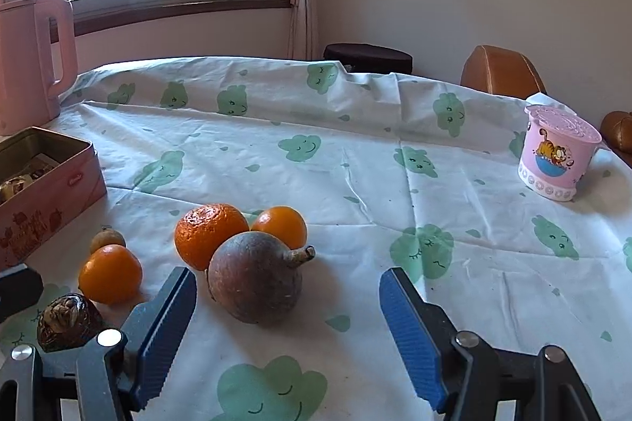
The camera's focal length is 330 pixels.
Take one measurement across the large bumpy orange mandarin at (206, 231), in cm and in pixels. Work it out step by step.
True span ≈ 4.4 cm
Opposite edges: (180, 256), (233, 206)
Span in pixels = √((233 - 180)² + (256 - 206)²) = 73 px
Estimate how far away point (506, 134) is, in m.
0.359
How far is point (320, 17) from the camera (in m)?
2.341
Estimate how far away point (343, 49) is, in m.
2.000
